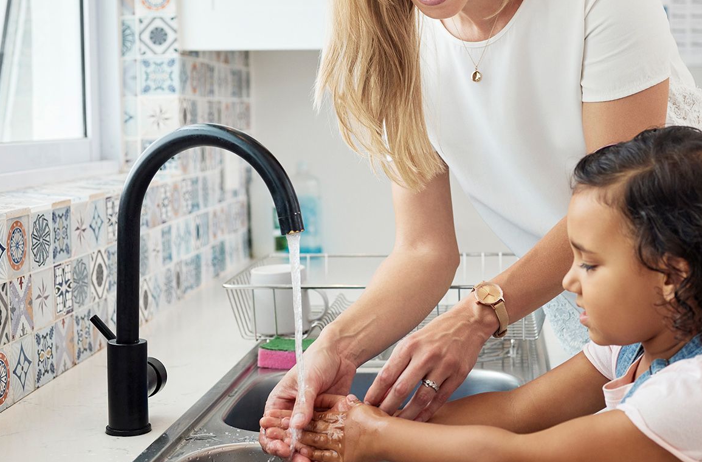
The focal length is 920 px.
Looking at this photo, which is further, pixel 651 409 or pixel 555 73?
pixel 555 73

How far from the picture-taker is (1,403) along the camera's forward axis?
3.80ft

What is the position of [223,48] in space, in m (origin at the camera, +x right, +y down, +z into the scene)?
(-0.27, -0.39, 1.99)

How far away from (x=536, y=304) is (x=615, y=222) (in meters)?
0.28

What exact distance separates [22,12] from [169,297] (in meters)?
0.58

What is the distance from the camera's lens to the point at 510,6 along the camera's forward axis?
1.16 meters

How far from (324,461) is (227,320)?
75cm

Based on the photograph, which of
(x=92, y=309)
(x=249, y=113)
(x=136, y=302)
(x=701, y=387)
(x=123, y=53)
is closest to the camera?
(x=701, y=387)

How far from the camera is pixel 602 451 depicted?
80 centimetres

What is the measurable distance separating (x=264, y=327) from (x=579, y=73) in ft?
2.19

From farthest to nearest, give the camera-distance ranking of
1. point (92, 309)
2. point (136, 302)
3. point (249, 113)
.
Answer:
point (249, 113) → point (92, 309) → point (136, 302)

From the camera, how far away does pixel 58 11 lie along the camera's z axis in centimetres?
182

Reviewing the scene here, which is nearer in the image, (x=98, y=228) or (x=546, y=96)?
(x=546, y=96)

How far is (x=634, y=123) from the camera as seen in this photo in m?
1.06

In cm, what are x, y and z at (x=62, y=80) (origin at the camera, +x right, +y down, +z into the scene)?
(-56, -29, 184)

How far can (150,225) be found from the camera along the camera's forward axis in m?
1.72

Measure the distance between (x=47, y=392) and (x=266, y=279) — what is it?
39 centimetres

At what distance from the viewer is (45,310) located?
1.27m

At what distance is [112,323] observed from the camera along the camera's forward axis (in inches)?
58.7

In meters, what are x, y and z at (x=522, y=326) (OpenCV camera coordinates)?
(0.28, 0.16, 1.48)

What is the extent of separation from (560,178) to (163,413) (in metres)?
0.58

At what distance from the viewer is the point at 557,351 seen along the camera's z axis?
150 centimetres

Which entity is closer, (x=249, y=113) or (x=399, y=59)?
(x=399, y=59)
